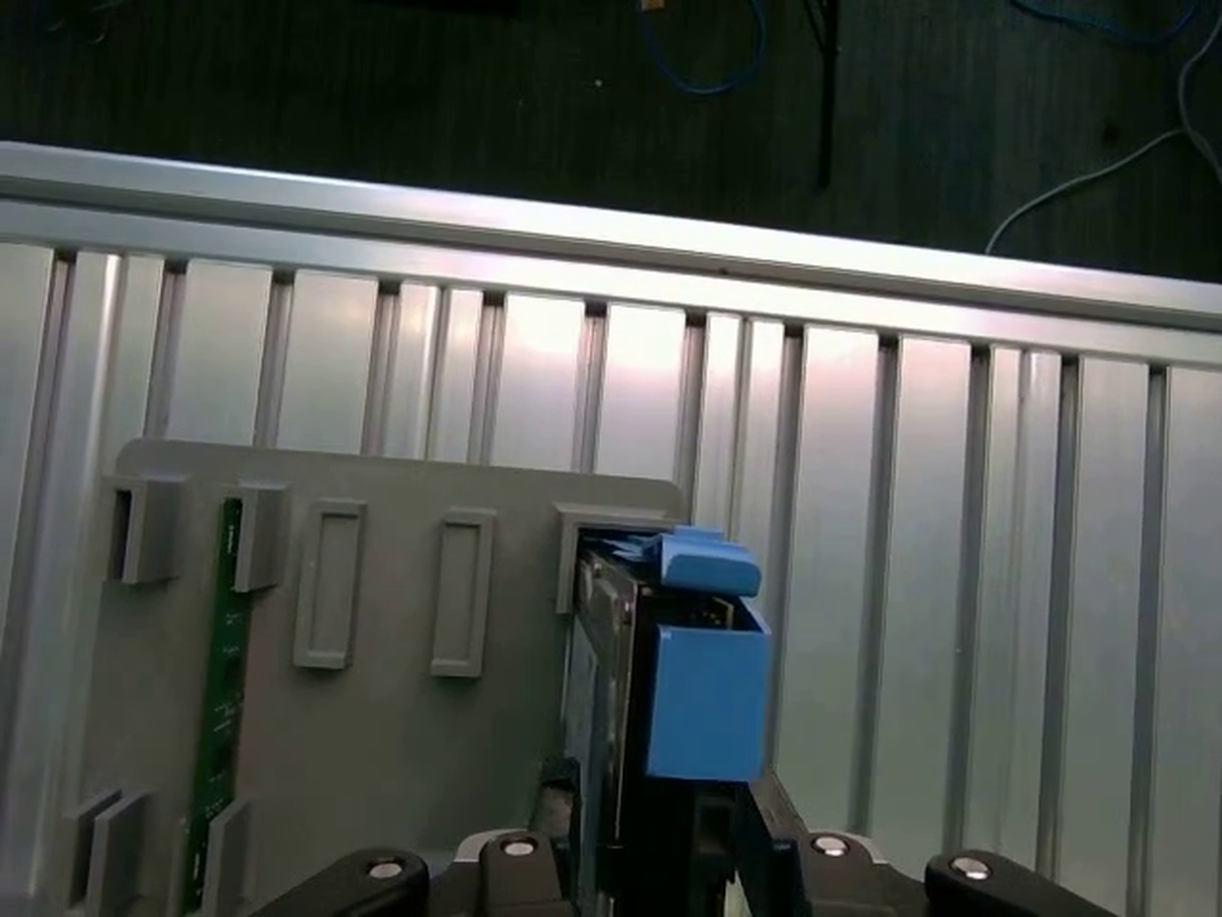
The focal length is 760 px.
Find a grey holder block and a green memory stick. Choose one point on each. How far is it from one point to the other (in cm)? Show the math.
Grey holder block: at (464, 568), depth ≈ 26.9 cm
Green memory stick: at (231, 606), depth ≈ 25.1 cm
Difference in the image plane ≈ 7.6 cm
Depth difference = 26.9 - 25.1 = 1.8 cm
Distance = √(difference in the image plane² + depth difference²) = √(7.6² + 1.8²) = 7.8 cm
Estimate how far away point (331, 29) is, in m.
1.09
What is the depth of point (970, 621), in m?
0.30
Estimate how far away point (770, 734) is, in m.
0.29
